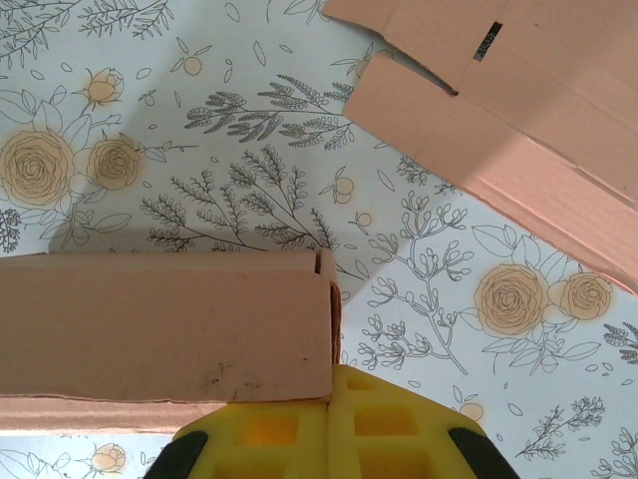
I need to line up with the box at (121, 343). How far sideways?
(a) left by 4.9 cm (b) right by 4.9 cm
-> (a) left by 4.9 cm
